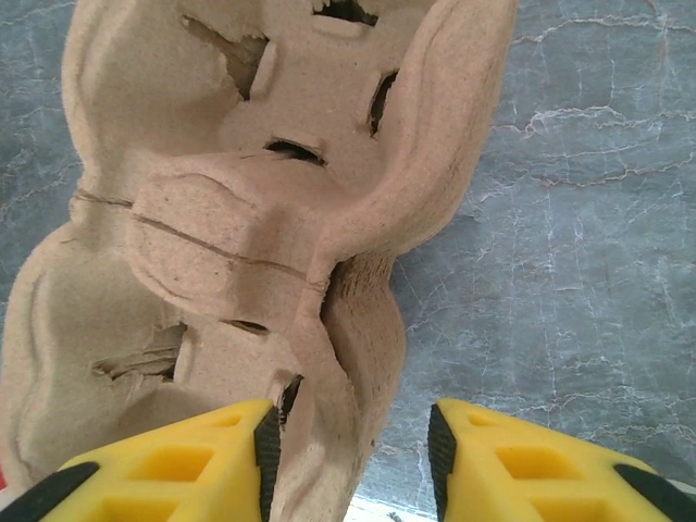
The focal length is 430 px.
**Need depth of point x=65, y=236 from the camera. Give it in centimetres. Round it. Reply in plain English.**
Point x=65, y=236 lies at roughly 11 centimetres from the camera.

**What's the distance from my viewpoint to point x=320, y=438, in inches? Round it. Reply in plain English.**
Measured from the camera, point x=320, y=438 is 4 inches away.

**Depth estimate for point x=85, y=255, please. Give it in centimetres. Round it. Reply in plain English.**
The range from the camera to point x=85, y=255 is 11 centimetres.

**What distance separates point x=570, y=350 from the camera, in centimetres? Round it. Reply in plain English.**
The camera sees point x=570, y=350 at a depth of 20 centimetres.

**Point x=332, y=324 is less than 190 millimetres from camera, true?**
Yes

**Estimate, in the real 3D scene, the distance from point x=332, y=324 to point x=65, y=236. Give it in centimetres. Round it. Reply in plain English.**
The real-world distance between point x=332, y=324 and point x=65, y=236 is approximately 7 centimetres.

